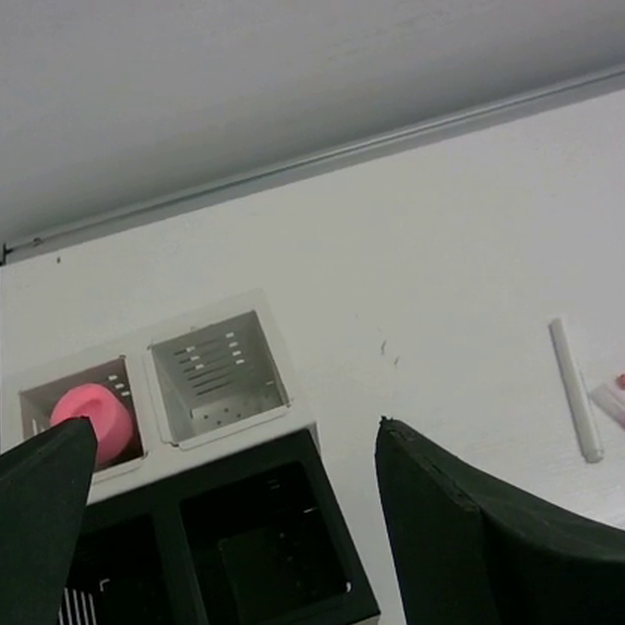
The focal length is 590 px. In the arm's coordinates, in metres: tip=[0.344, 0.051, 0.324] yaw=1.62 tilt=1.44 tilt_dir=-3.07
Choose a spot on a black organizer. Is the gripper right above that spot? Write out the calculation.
Black organizer: at (346, 606)
Going straight down, the gripper lands at: (327, 622)
Offset right in the image ≈ 0.018 m
Offset up in the image ≈ -0.011 m, ignoring height (the point only appears above the landing spot because of the viewpoint)
Image right, in the arm's axes = (cos(yaw), sin(yaw)) = (cos(1.62), sin(1.62)) = (-0.049, 0.999)
Image up, in the arm's axes = (-sin(yaw), cos(yaw)) = (-0.999, -0.049)
Move = offset right × image right + offset up × image up = 0.018 × (-0.049, 0.999) + (-0.011) × (-0.999, -0.049) = (0.010, 0.019) m
New position = tip + move = (0.344, 0.051) + (0.010, 0.019) = (0.354, 0.070) m
Distance to move = √(0.010² + 0.019²) = 0.021 m
Lined up (within 0.02 m)? 0.021 ≥ 0.02, so no
